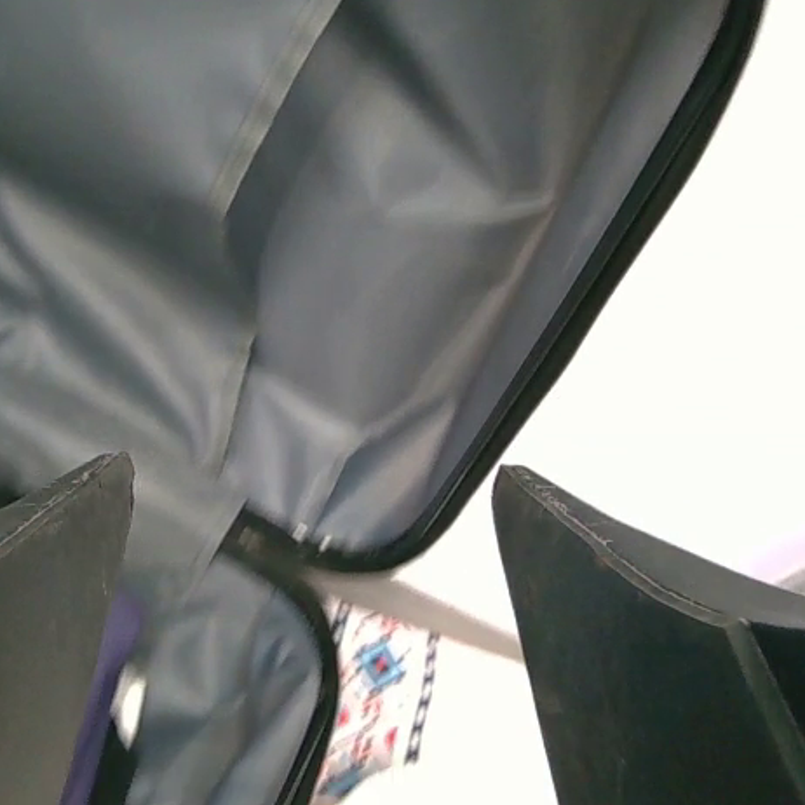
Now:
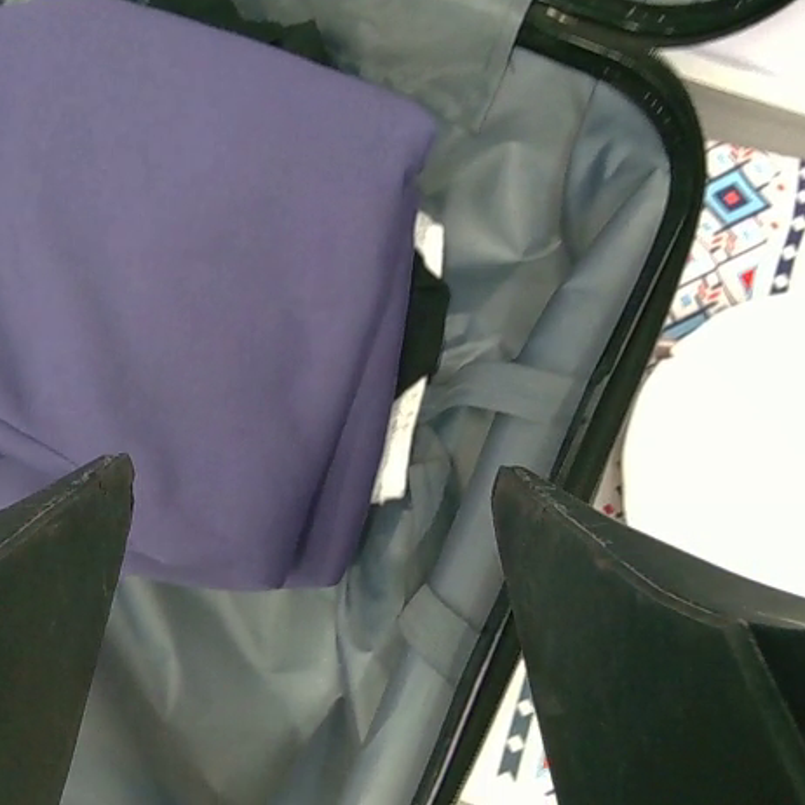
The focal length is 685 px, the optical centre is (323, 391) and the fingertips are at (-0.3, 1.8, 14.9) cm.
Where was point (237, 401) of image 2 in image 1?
out of view
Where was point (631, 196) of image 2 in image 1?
[293, 689]
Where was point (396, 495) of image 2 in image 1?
out of view
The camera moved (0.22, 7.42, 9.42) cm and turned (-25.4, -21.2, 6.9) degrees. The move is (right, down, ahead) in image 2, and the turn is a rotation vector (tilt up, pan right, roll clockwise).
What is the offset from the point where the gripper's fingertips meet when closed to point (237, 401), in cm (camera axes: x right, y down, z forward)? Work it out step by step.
Same point in image 1: out of view, so can't triangulate
Estimated depth ≈ 28.1 cm
Right of the camera = (x - centre x) × depth / focal length = (237 - 323) × 28.1 / 685 = -3.5 cm
Down from the camera = (y - centre y) × depth / focal length = (401 - 391) × 28.1 / 685 = 0.4 cm
Offset = (right, down, depth) - fingertips = (-3.5, 0.4, 28.1) - (-0.3, 1.8, 14.9) = (-3.2, -1.4, 13.2) cm
If I closed now, would that point be between the fingertips? no
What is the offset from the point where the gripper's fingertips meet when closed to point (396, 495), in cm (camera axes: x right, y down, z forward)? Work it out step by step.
Same point in image 1: out of view, so can't triangulate
Estimated depth ≈ 33.5 cm
Right of the camera = (x - centre x) × depth / focal length = (396 - 323) × 33.5 / 685 = 3.6 cm
Down from the camera = (y - centre y) × depth / focal length = (495 - 391) × 33.5 / 685 = 5.1 cm
Offset = (right, down, depth) - fingertips = (3.6, 5.1, 33.5) - (-0.3, 1.8, 14.9) = (3.9, 3.3, 18.6) cm
If I closed now, would that point be between the fingertips? no
